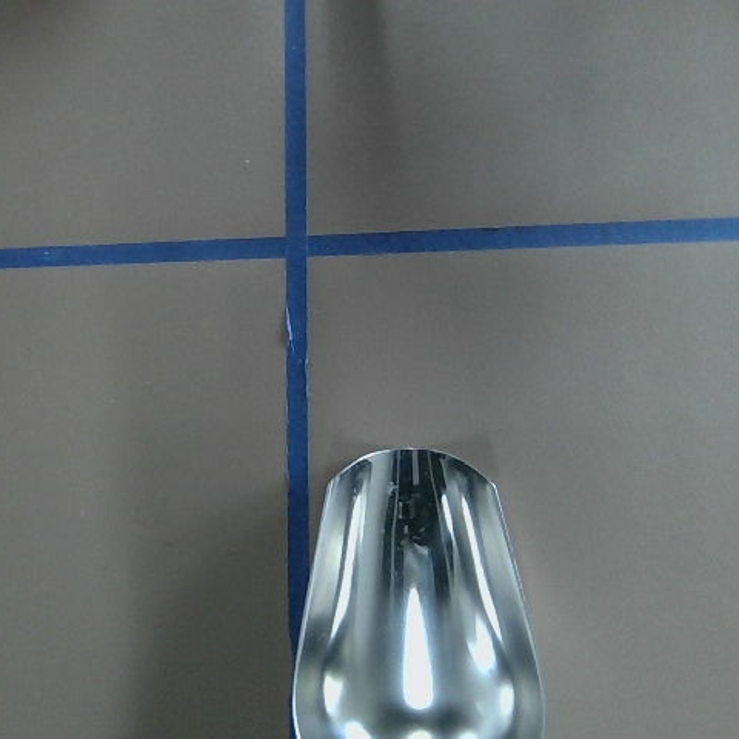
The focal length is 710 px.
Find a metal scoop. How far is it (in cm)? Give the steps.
Pixel: (416, 650)
Endpoints: (308, 594), (521, 594)
Size in pixels = 521 − 308 = 213 px
True size ≈ 9.0 cm
Distance from the camera = focal length × true size / size in pixels = 710 × 9.0 / 213 = 30.0 cm
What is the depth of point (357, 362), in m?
0.327
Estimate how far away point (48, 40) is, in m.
0.354
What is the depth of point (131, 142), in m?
0.346
